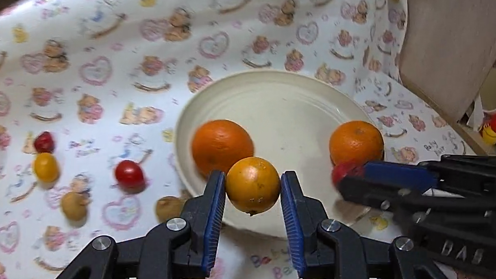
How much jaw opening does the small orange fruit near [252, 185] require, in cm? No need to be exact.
3 cm
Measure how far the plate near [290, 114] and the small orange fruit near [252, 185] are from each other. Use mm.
164 mm
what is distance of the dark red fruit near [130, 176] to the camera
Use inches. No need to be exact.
7 in
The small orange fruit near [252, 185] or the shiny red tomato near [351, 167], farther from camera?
The shiny red tomato
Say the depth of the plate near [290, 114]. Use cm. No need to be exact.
27 cm
